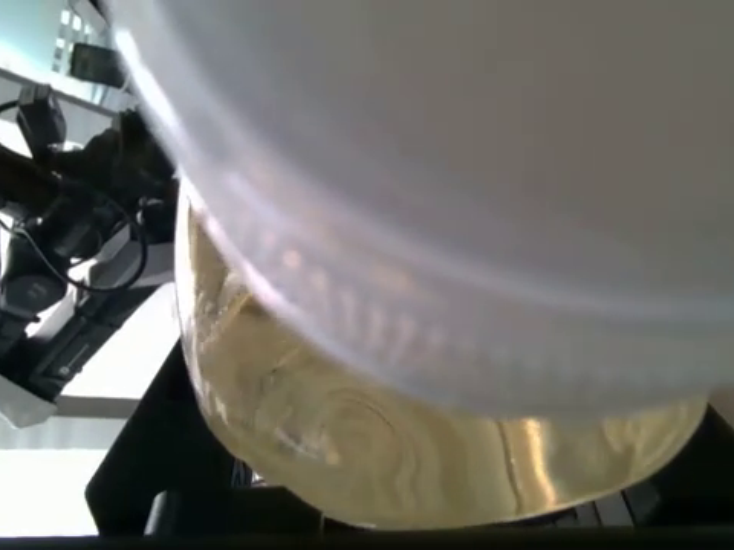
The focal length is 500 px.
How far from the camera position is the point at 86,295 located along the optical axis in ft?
2.15

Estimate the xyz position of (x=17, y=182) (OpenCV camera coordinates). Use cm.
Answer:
(-43.0, -11.4, 59.5)

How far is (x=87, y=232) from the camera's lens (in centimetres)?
62.4

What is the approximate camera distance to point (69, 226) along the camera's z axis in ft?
2.03

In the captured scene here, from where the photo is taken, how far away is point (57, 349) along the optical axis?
665mm

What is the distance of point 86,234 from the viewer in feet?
2.05

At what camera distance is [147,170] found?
61.1 cm

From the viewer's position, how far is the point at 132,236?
2.066 ft

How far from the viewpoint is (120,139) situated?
23.84 inches

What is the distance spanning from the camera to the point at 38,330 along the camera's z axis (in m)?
0.67
